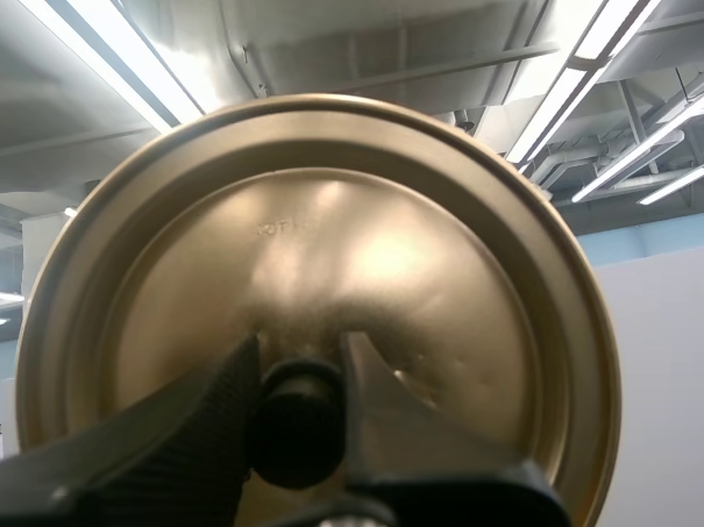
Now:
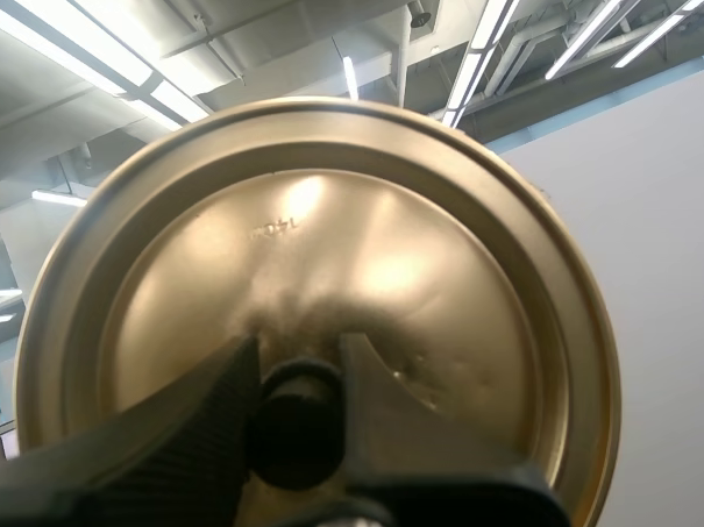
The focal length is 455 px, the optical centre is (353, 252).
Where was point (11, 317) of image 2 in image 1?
[5, 322]
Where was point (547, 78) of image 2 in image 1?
[574, 200]
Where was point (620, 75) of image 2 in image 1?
[645, 211]
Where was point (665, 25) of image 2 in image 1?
[692, 174]
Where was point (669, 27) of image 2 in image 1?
[696, 177]
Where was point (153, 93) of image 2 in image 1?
hidden
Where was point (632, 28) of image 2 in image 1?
[660, 171]
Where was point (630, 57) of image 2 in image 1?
[655, 197]
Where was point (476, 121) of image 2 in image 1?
hidden
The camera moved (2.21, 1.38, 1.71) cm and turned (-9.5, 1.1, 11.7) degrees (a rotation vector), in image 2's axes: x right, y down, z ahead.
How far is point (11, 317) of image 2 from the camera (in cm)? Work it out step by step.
Same point in image 1: (5, 322)
Lens distortion: small
With the camera's turn undone = (5, 322) rotated by (9.5, -1.1, -11.7) degrees = (13, 316)
Parallax in x = 13 − 11 = 2 px, too small to triangulate
Depth by eye ≈ 549.6 cm
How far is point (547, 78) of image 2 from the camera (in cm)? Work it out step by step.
Same point in image 1: (574, 200)
Lens distortion: small
With the camera's turn undone = (574, 200) rotated by (9.5, -1.1, -11.7) degrees = (549, 78)
Parallax in x = 549 − 547 = 2 px, too small to triangulate
Depth by eye ≈ 532.0 cm
